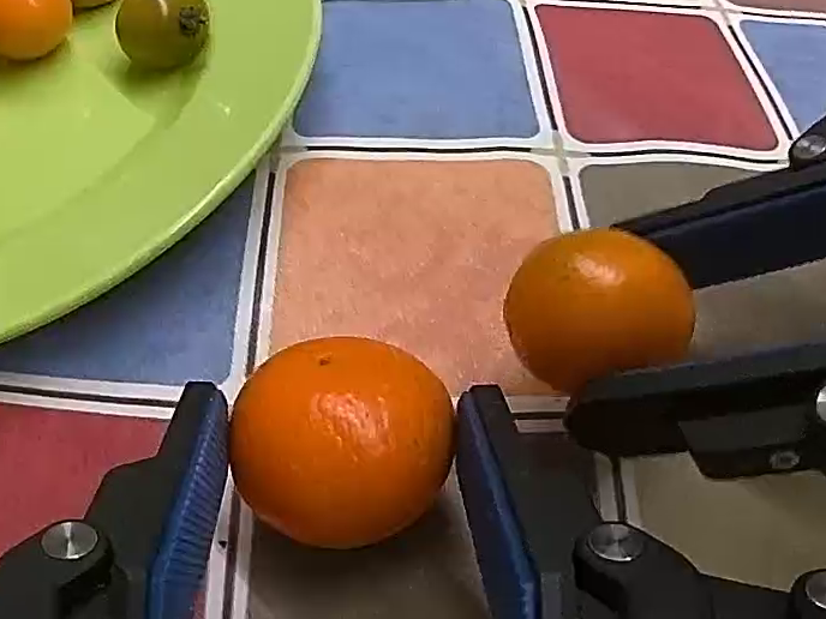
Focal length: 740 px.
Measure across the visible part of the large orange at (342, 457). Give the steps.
Physical span ≈ 3.7 cm
Opposite edges: (342, 336), (342, 550)
Apparent span = 550 - 336 = 214 px
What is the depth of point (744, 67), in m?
0.213
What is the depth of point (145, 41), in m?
0.202
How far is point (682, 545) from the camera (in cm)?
12.5
